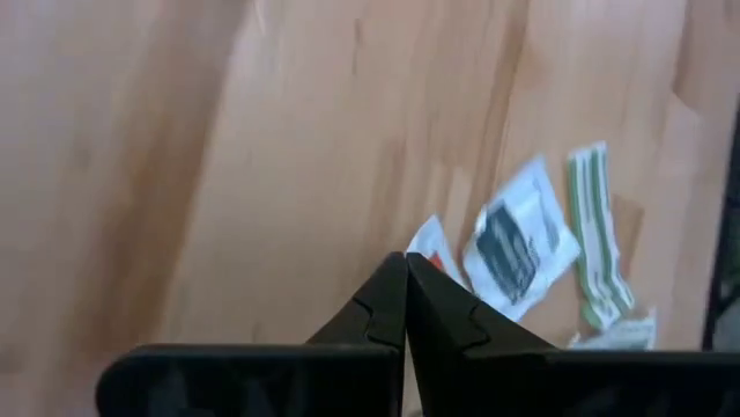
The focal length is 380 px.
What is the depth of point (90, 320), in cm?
7.9
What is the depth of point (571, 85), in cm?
16.4
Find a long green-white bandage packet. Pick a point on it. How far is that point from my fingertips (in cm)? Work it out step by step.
Where the fingertips would meet: pixel (407, 277), depth ≈ 11.0 cm
Long green-white bandage packet: pixel (609, 299), depth ≈ 18.2 cm
Forward = object depth - fingertip depth = 18.2 - 11.0 = 7.2 cm
Right of the fingertips ≈ 10.7 cm
Down from the fingertips ≈ 2.4 cm
Straight-line distance = √(forward² + right² + down²) = √(7.2² + 10.7² + 2.4²) = 13.1 cm
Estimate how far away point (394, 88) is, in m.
0.117
